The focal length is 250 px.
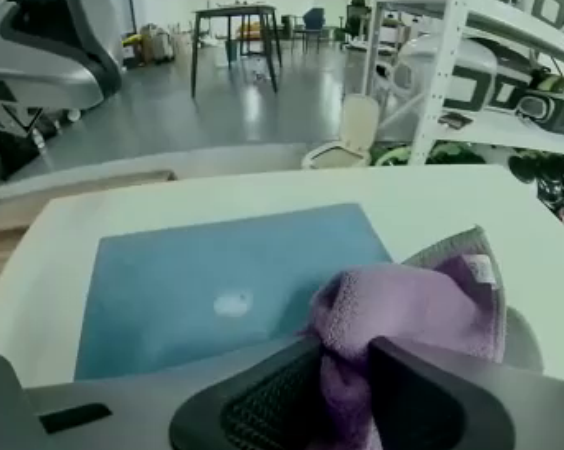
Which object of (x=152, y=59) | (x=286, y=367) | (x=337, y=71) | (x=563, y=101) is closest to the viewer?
(x=286, y=367)

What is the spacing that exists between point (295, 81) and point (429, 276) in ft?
8.630

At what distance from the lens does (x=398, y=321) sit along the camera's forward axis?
10.1 centimetres

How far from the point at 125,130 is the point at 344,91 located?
1817mm

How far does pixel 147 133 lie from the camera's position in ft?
5.230

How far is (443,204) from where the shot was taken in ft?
0.692

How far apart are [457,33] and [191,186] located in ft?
2.201

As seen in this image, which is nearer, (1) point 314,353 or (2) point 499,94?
(1) point 314,353

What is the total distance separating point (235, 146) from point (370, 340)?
136.4cm

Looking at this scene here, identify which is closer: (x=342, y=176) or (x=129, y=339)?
(x=129, y=339)

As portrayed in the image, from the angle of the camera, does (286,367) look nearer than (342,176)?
Yes

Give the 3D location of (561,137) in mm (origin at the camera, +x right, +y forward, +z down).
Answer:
(1246, 634, -404)

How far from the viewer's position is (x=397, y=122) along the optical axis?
806mm

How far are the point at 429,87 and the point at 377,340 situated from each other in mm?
680

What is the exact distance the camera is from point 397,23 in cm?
364.0

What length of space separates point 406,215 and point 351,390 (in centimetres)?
16.1

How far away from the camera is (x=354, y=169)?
0.858 ft

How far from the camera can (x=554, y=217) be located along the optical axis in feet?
0.583

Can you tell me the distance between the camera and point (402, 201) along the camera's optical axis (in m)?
0.219

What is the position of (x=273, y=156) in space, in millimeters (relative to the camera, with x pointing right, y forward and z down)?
(-54, 1391, -385)

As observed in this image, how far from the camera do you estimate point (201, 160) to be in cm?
137.1

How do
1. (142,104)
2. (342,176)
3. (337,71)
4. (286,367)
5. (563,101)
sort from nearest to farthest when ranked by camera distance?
1. (286,367)
2. (342,176)
3. (563,101)
4. (142,104)
5. (337,71)

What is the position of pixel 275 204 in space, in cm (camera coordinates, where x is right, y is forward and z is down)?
(-0.6, 22.5, -1.8)
